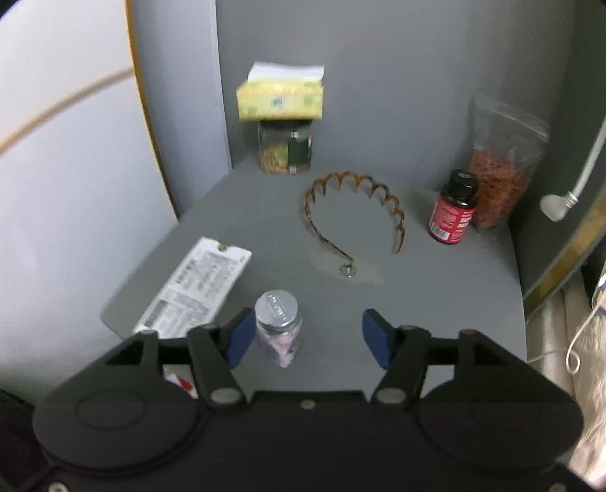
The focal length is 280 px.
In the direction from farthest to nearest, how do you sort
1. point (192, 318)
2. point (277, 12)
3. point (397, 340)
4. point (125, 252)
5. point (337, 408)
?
1. point (125, 252)
2. point (277, 12)
3. point (192, 318)
4. point (397, 340)
5. point (337, 408)

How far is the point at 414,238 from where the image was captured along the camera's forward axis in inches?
13.46

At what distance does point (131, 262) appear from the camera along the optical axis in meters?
0.470

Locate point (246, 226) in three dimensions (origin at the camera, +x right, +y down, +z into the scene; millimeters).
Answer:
(-72, -28, 356)

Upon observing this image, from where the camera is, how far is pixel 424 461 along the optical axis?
0.039 metres

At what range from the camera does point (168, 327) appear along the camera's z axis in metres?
0.258

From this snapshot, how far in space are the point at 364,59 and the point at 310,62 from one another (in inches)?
3.60

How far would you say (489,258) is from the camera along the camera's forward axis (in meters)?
0.323

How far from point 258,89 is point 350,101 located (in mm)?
155

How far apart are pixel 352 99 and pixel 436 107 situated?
0.135 metres

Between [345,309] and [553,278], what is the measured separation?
266 millimetres

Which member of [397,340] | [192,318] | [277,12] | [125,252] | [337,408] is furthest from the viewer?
[125,252]

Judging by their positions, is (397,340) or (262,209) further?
(262,209)

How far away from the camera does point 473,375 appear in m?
0.061

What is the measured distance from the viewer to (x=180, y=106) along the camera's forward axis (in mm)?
549

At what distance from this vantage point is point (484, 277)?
0.304 m

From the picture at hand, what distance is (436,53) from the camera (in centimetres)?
31.9

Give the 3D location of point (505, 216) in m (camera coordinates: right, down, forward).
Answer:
(0.278, -0.047, 0.341)

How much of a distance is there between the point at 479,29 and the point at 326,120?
300mm

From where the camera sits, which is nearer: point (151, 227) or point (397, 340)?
point (397, 340)

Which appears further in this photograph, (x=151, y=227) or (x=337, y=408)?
(x=151, y=227)

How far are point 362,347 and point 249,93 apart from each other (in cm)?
35.2

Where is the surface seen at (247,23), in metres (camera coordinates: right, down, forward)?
(-0.101, -0.394, 0.394)
